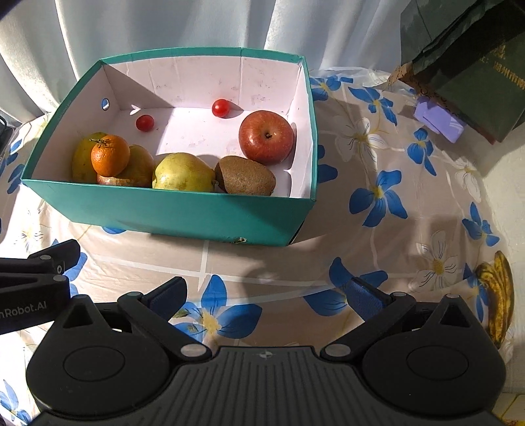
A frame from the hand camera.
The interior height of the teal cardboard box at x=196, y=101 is 4.1 inches.
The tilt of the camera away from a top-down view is 25°.
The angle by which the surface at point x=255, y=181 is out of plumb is 70°.
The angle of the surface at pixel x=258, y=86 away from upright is 1°.
